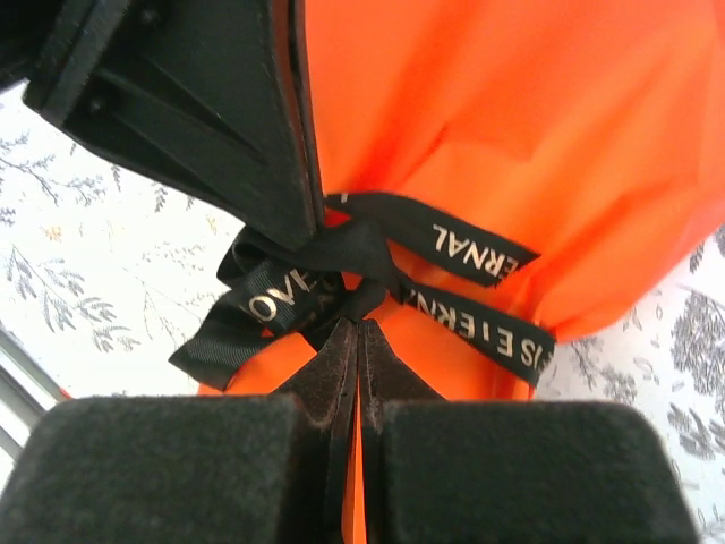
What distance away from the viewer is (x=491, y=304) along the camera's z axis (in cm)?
21.1

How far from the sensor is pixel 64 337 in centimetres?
26.9

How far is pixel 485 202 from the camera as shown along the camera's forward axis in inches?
8.24

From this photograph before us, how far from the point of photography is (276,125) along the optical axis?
0.411 feet

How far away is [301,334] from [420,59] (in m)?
0.15

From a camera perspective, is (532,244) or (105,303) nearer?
(532,244)

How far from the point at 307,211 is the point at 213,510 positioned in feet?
0.40

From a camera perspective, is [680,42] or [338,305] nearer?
[338,305]

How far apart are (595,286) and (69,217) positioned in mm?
307

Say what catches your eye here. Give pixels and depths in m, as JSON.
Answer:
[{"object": "ribbon", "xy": [476, 251], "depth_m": 0.203}, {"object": "paper", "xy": [510, 115], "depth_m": 0.221}]

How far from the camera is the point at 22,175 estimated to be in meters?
0.29

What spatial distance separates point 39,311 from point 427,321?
240 millimetres

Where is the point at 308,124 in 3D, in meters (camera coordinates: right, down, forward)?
(-0.017, -0.044, 0.135)

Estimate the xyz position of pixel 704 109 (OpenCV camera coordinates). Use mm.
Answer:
(159, -75, 207)

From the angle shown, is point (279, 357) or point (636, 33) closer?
point (279, 357)

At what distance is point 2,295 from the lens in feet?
0.90

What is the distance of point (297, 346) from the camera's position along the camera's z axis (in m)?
0.18

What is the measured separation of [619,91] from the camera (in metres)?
0.21
